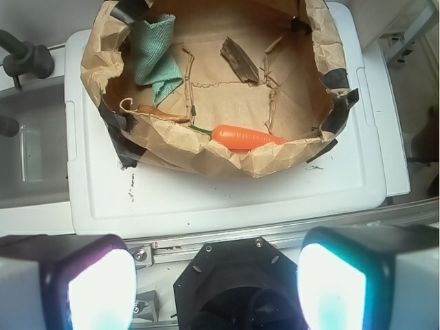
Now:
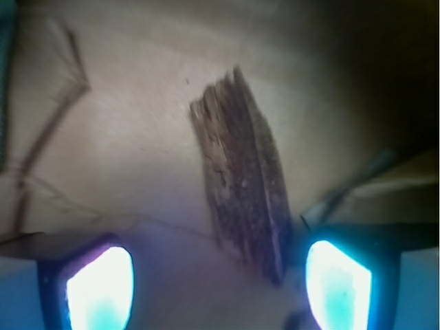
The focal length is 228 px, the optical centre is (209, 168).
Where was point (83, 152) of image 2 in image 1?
[199, 71]
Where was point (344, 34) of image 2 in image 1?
[251, 17]
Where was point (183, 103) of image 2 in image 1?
[218, 51]
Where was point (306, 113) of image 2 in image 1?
[250, 41]
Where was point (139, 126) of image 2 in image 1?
[210, 60]
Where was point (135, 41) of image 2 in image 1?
[200, 42]
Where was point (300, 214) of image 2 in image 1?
[259, 66]
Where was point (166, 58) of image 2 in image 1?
[209, 43]
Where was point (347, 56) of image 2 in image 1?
[254, 22]
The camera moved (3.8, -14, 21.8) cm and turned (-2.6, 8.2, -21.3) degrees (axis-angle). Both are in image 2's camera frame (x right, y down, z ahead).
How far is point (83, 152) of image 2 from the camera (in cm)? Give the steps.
Same point in image 1: (199, 71)
Lens distortion: small
Corrected for the turn = (199, 71) rotated by (2.6, -8.2, 21.3) degrees = (205, 55)
Parallax in x = 205 − 83 = 122 px
Pixels from centre = 205 − 209 = -4 px
Depth = (focal length × move right − pixels from centre × move ahead) ÷ parallax = (228 × 3.8 − (-4) × 21.8) ÷ 122 = (866.4 − (-87.2)) ÷ 122 = 953.6 ÷ 122 = 7.8 cm
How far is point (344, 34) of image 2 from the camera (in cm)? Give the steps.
Same point in image 1: (251, 17)
Lens distortion: too large to triangulate
Depth by eye ≈ 7.7 cm
